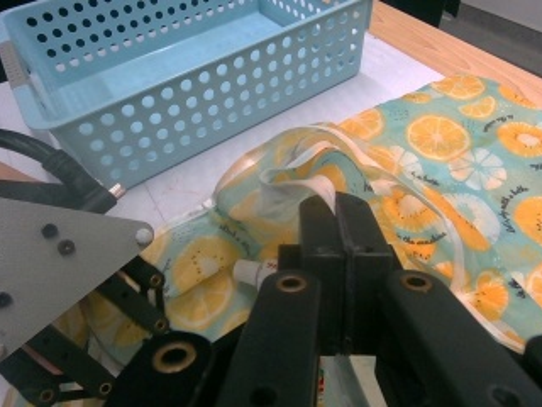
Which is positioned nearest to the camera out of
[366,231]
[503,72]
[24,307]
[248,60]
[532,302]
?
[366,231]

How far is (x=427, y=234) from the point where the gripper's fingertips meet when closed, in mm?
160

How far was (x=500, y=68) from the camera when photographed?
0.38 meters

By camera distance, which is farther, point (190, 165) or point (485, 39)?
point (485, 39)

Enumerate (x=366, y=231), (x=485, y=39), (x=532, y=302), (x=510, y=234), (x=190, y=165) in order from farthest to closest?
(x=485, y=39) → (x=190, y=165) → (x=510, y=234) → (x=532, y=302) → (x=366, y=231)

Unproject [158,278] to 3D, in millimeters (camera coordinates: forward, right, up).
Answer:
(194, -57, -39)

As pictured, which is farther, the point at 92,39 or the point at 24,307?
the point at 92,39

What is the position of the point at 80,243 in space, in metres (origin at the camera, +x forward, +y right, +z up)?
(0.151, -0.075, -0.016)

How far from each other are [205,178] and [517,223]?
235 mm

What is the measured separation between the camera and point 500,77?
376 mm

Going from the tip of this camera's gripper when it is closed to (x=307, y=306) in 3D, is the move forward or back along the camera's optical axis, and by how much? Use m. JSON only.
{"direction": "back", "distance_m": 0.047}

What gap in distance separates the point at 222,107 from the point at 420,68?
211 millimetres

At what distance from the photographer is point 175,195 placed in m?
0.30

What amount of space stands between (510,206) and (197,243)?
21.9 centimetres

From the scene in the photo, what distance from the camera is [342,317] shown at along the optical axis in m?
0.08

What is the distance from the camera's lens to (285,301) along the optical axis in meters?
0.07

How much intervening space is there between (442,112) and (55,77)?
39.3 centimetres

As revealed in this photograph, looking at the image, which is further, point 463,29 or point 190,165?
point 463,29

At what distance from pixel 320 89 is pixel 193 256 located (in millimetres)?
208

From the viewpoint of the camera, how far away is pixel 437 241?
0.24 meters

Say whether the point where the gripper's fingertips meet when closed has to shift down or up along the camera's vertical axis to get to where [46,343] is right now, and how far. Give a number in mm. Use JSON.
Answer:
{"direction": "down", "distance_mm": 53}

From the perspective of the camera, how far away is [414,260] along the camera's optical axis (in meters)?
0.23

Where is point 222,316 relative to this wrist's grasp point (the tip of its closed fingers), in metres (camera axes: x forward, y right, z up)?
(0.119, -0.046, -0.063)

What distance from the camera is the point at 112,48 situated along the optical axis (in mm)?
420

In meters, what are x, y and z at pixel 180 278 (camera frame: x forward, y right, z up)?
(0.232, -0.055, -0.047)

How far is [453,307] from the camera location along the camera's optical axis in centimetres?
6.2

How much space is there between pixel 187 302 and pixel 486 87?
313mm
